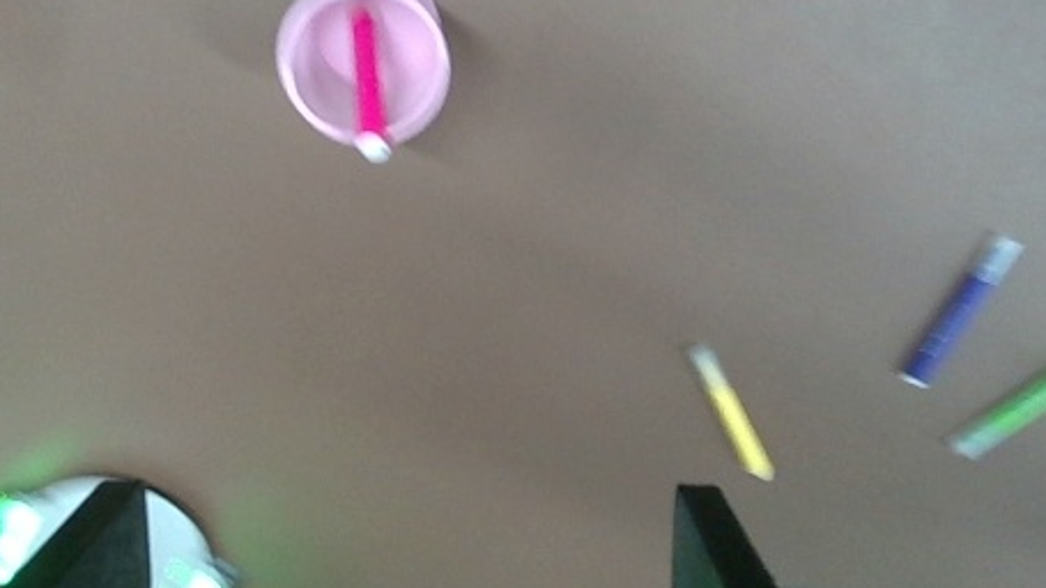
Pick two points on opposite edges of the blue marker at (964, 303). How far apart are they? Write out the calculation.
Actual size: about 13.0 cm
Edges: (910, 383), (1009, 240)
Apparent size = sqrt((1009 - 910)^2 + (383 - 240)^2) = 174 px
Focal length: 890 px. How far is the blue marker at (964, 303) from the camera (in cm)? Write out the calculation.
Depth = focal length * actual size / apparent size = 890 * 13.0 / 174 = 66.5 cm
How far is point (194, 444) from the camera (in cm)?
69.3
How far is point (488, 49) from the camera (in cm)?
57.9
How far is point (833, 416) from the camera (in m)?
0.705
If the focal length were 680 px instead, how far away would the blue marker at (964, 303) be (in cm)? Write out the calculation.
Depth = focal length * actual size / apparent size = 680 * 13.0 / 174 = 50.8 cm
